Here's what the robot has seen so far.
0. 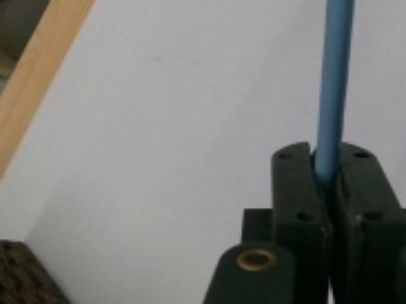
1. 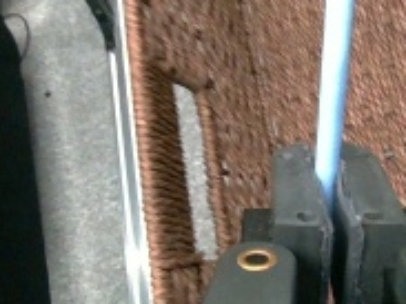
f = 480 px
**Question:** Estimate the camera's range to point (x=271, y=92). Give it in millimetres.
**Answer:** 287 millimetres

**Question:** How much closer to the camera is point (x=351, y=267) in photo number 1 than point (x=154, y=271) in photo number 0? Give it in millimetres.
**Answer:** 220 millimetres

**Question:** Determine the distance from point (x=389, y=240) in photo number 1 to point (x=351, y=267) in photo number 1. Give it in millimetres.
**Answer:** 8 millimetres

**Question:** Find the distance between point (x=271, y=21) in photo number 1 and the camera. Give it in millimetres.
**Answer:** 295 millimetres

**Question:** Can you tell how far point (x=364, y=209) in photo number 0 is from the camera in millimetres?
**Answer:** 79 millimetres

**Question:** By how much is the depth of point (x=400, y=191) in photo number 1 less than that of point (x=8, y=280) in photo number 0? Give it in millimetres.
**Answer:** 82 millimetres

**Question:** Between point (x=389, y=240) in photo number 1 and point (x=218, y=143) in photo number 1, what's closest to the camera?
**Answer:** Point (x=389, y=240) in photo number 1

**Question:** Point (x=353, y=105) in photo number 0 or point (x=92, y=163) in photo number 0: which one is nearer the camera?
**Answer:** Point (x=353, y=105) in photo number 0

